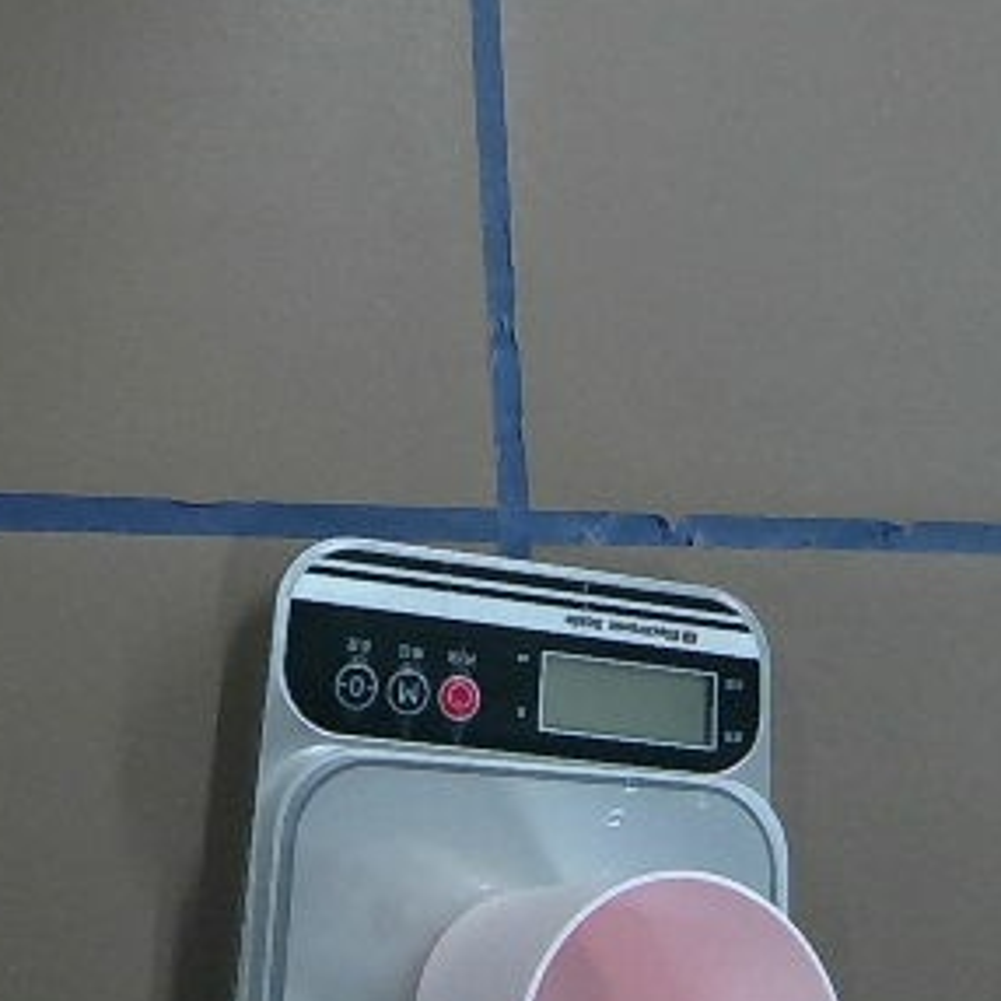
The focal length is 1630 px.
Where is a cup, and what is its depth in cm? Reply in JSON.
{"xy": [663, 985], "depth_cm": 39.2}
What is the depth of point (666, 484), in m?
0.496
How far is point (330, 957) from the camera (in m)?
0.398
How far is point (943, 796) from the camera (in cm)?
49.7
